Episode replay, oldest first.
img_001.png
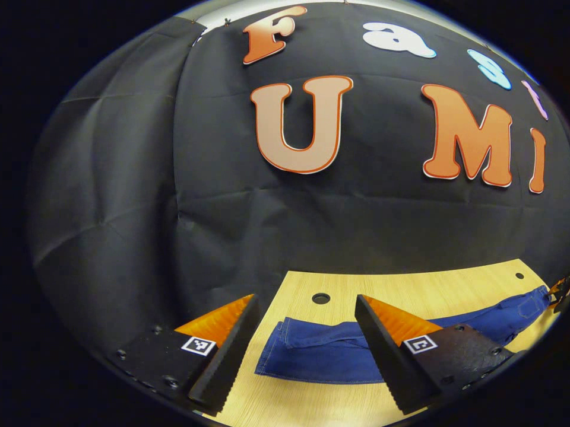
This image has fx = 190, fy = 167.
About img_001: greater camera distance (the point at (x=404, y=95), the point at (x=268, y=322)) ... The point at (x=268, y=322).
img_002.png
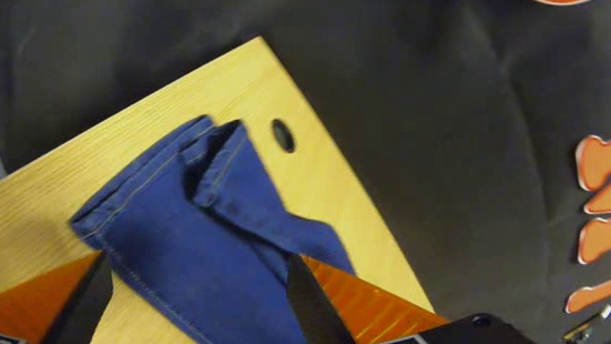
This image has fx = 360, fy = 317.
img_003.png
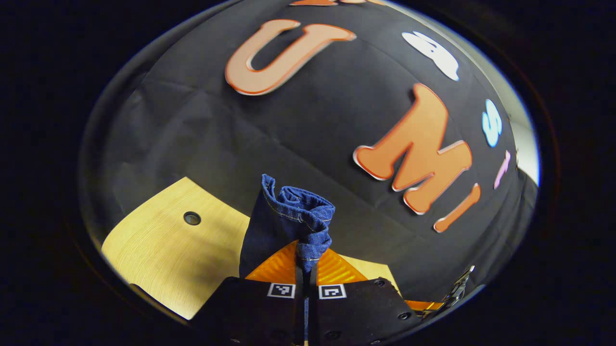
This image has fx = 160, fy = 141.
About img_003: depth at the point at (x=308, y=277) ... 8 cm.
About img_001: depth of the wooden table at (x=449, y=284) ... 35 cm.
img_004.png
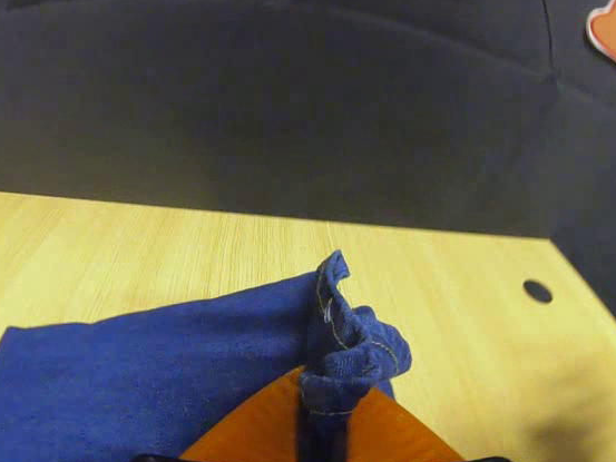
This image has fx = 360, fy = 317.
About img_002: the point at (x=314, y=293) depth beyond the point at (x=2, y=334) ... 6 cm.
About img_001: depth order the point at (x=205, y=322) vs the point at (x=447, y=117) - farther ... The point at (x=447, y=117).
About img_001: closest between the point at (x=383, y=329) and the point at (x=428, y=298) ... The point at (x=383, y=329).
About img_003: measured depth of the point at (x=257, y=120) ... 34 cm.
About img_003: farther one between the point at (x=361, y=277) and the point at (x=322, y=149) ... The point at (x=322, y=149).
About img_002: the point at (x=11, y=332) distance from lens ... 7 cm.
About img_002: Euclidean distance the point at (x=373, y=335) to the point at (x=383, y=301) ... 2 cm.
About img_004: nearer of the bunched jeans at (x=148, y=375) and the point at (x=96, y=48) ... The bunched jeans at (x=148, y=375).
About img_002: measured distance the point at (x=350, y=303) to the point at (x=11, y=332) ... 11 cm.
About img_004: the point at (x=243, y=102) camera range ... 34 cm.
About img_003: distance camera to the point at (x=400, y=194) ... 39 cm.
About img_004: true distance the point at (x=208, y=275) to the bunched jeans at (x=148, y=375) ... 17 cm.
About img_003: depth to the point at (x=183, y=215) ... 34 cm.
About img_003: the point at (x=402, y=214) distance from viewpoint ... 44 cm.
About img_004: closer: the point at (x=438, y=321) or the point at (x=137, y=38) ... The point at (x=137, y=38).
